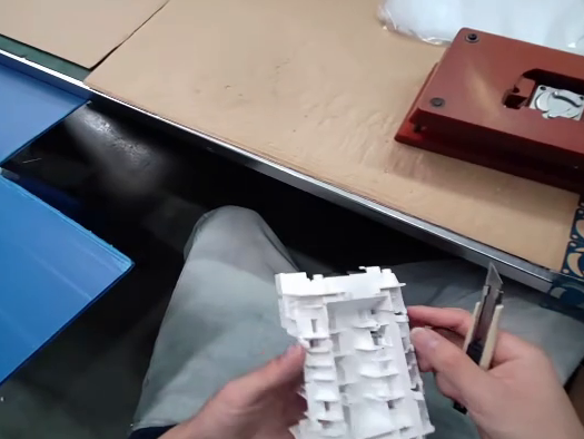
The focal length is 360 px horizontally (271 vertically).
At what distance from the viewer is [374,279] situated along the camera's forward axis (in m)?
0.241

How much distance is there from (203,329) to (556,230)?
1.229 feet

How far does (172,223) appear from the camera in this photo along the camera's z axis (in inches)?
38.51

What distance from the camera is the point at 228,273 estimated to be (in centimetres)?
46.8

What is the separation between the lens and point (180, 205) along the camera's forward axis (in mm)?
1004

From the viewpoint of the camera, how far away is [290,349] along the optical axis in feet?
0.722

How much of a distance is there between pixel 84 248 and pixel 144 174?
801mm

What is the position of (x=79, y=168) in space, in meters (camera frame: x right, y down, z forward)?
(-0.648, -0.204, 1.050)

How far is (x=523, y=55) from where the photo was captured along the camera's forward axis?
303 millimetres

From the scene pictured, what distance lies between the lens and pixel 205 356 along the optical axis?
0.370 meters

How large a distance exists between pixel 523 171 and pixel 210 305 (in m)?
0.379

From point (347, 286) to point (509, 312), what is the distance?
288 millimetres

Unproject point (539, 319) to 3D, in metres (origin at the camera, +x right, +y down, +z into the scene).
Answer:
(0.269, 0.145, 0.405)

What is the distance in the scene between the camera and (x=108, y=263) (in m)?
0.294

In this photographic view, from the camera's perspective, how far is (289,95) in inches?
14.05

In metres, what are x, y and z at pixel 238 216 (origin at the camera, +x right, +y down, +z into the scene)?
(-0.089, -0.008, 0.572)
